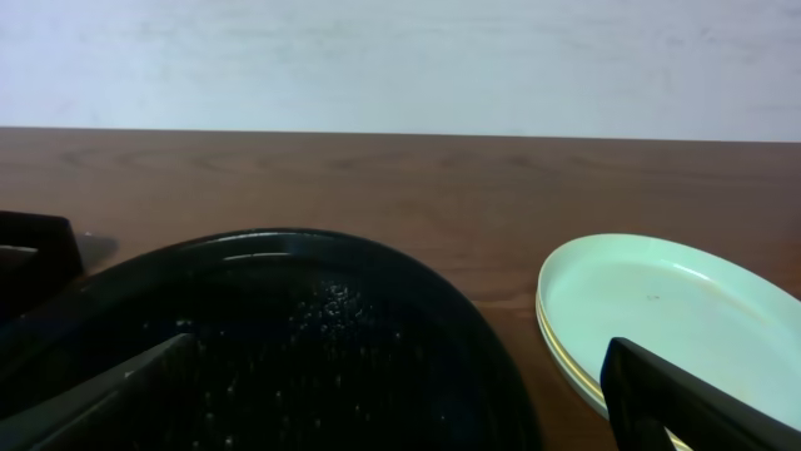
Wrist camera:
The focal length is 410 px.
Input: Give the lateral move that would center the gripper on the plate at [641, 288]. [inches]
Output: 7.5 in to the right
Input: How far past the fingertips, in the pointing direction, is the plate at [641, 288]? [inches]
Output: 7.8 in
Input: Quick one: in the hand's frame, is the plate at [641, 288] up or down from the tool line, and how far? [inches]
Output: 4.2 in down
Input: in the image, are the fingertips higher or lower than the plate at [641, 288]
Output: lower
